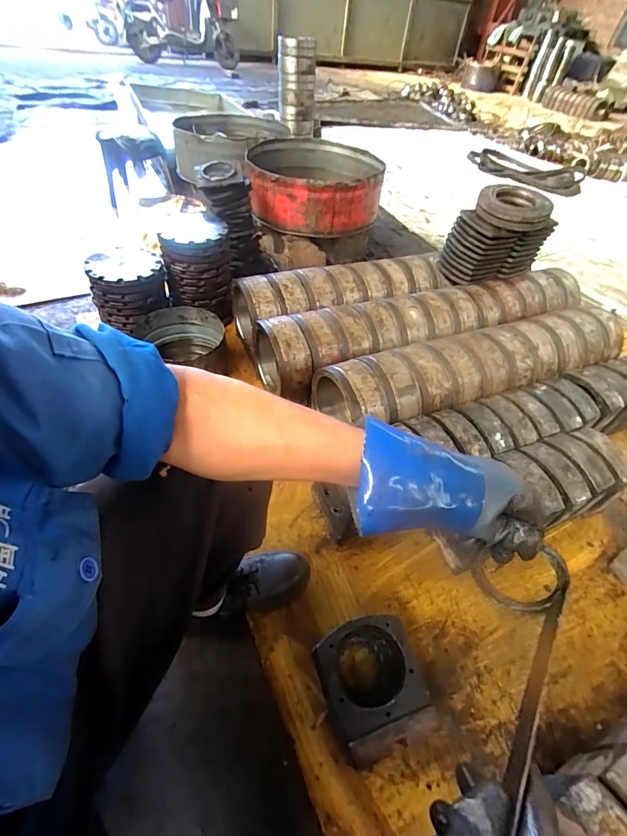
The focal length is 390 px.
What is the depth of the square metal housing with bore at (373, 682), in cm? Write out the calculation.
Edge pixels: (339, 625), (391, 751)
True size ≈ 23.3 cm
Size in the image = √((391 − 339)² + (751 − 625)²) = 136 px
Depth = focal length × true size ÷ size in the image = 390 × 23.3 ÷ 136 = 66.8 cm
